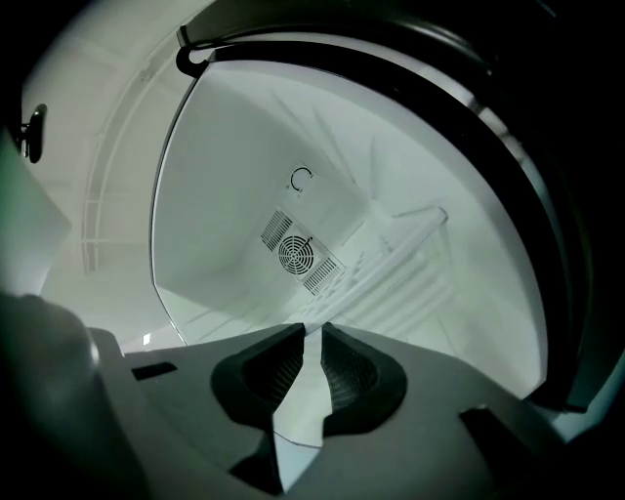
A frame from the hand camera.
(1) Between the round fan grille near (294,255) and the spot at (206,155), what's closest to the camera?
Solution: the spot at (206,155)
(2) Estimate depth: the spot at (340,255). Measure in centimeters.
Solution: 26.3 centimeters
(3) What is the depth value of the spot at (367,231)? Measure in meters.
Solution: 0.237 meters
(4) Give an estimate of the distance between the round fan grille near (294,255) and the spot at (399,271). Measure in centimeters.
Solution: 19.8 centimeters
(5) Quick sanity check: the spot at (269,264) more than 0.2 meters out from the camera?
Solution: yes
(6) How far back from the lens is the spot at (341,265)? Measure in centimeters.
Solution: 26.6 centimeters
